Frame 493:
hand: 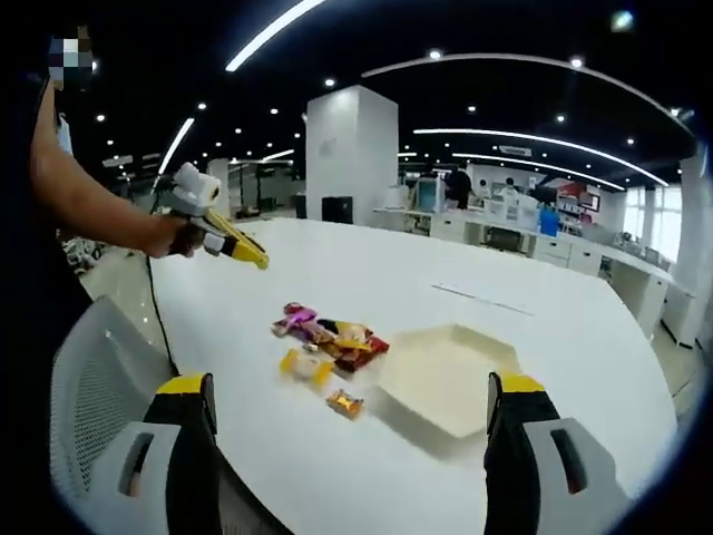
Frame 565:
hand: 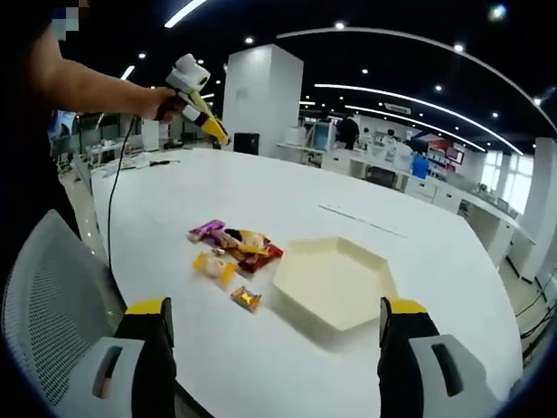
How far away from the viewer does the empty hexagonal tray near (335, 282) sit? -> About 30 cm.
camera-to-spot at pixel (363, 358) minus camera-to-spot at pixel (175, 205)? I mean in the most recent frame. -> About -35 cm.
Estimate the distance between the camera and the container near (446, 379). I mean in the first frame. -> About 28 cm.
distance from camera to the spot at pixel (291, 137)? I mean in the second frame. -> About 275 cm.
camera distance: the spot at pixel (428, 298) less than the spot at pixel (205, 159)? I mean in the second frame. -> Yes.
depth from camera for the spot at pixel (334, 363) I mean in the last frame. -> About 17 cm.
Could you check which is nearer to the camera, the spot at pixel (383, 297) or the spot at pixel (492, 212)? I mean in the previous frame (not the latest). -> The spot at pixel (383, 297).
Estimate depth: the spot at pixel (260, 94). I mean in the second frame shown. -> About 263 cm.
